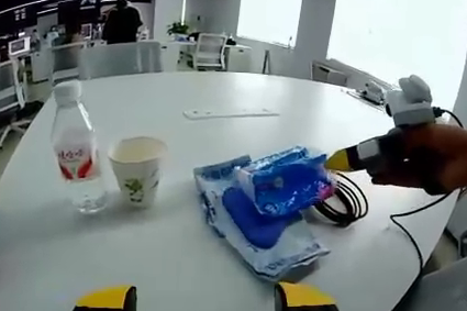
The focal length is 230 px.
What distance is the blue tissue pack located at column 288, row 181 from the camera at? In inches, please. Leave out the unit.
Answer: 12.3
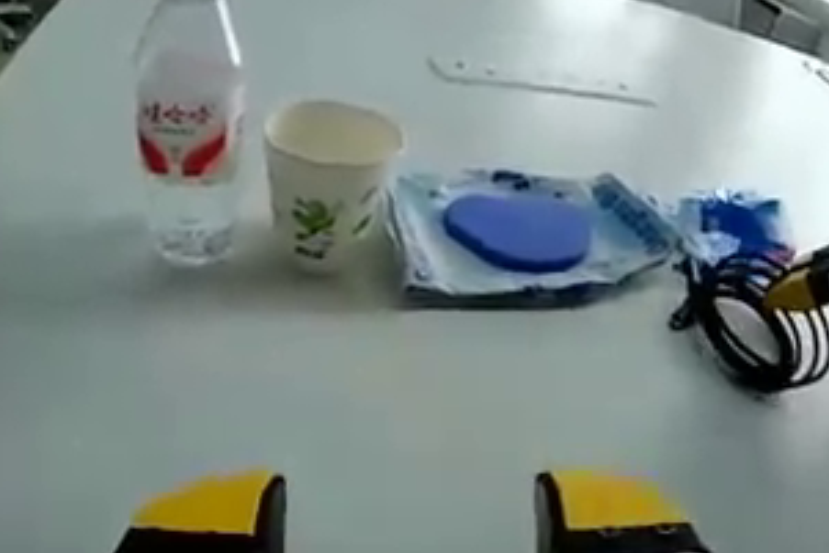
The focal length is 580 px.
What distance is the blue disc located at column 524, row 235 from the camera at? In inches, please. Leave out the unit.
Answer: 14.9
